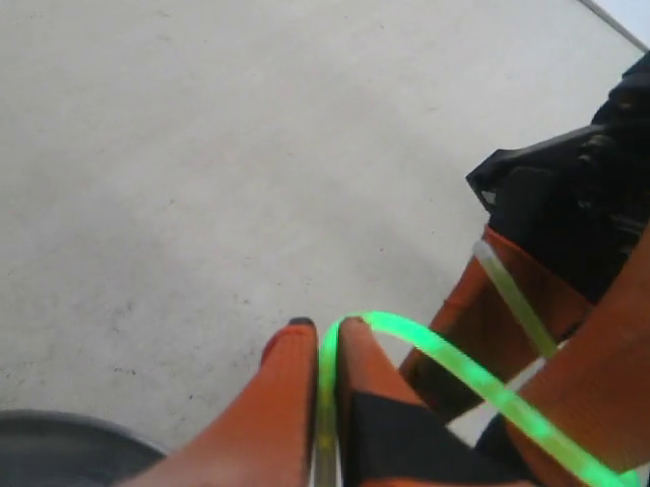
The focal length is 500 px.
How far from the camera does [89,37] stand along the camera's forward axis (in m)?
0.329

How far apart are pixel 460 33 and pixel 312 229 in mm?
326

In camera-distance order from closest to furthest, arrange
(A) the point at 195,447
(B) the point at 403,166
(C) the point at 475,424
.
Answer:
(A) the point at 195,447 < (C) the point at 475,424 < (B) the point at 403,166

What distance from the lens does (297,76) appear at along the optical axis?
1.313ft

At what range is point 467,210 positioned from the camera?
42.4 centimetres

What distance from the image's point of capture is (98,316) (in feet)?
0.835

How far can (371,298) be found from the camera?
0.343 meters

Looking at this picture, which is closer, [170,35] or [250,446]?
[250,446]

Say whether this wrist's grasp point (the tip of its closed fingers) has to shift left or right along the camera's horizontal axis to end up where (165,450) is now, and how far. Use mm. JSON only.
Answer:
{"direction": "left", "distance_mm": 75}

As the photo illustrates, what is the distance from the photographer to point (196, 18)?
37.7 centimetres

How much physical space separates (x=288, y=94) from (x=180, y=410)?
23.8 centimetres

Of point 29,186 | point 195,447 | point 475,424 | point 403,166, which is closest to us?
point 195,447

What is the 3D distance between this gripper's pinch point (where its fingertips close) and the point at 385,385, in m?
0.036

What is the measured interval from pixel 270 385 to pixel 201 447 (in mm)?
20

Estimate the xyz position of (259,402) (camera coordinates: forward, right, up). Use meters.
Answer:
(0.079, -0.010, -0.028)

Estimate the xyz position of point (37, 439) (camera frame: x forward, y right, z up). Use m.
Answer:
(0.213, -0.121, -0.092)

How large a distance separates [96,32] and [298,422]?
33.5 cm

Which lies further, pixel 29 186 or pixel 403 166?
pixel 403 166

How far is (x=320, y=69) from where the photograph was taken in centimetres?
42.8

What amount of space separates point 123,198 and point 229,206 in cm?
6.6

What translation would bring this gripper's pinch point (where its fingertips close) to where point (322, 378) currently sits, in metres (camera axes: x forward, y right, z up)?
(-0.015, -0.002, -0.001)

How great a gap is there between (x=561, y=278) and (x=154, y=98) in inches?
10.37

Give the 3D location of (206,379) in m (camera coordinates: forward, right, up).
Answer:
(0.272, -0.063, -0.086)

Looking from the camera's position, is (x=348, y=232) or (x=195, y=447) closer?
(x=195, y=447)

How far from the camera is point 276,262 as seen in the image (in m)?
0.328

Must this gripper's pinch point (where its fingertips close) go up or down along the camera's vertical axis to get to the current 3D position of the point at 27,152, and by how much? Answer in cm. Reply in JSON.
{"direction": "up", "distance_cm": 7.0}

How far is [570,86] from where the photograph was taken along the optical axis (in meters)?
0.576
